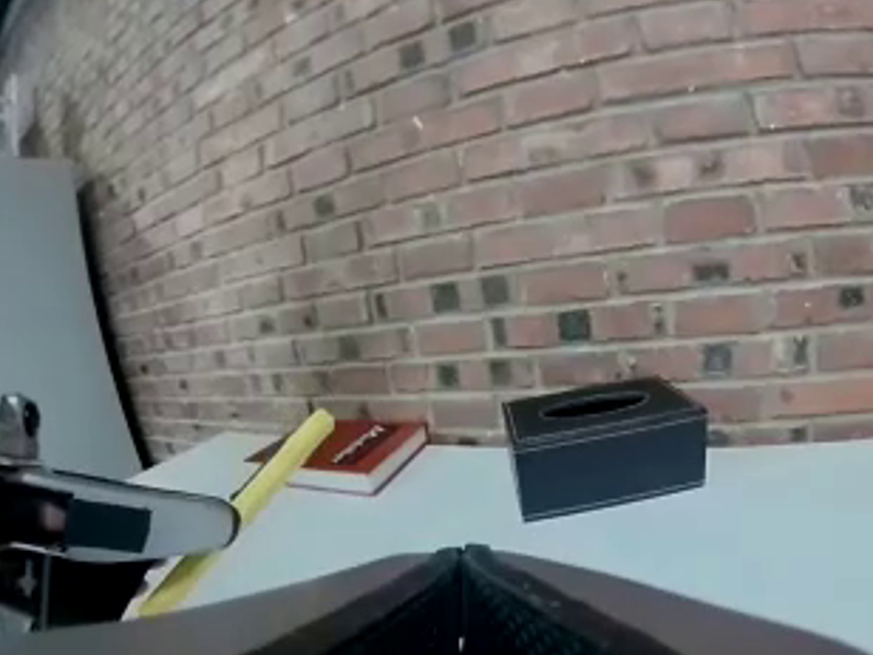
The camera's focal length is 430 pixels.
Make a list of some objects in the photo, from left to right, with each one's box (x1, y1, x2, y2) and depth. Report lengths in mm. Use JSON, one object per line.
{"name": "red book", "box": [249, 420, 428, 496], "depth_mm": 571}
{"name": "black tissue box", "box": [502, 377, 709, 522], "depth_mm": 400}

